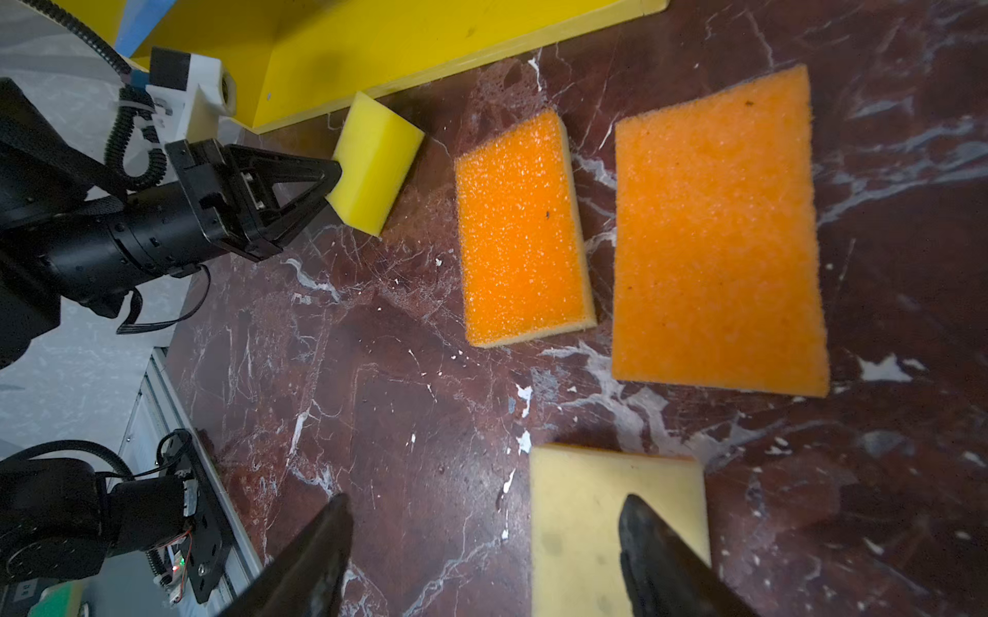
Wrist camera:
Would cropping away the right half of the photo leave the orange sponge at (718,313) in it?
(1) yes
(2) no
2

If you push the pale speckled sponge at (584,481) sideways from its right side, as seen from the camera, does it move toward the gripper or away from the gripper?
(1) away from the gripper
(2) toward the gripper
2

